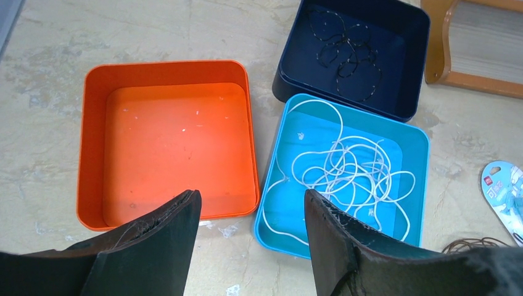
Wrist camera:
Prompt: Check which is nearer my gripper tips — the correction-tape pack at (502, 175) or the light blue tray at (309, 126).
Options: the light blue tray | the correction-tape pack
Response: the light blue tray

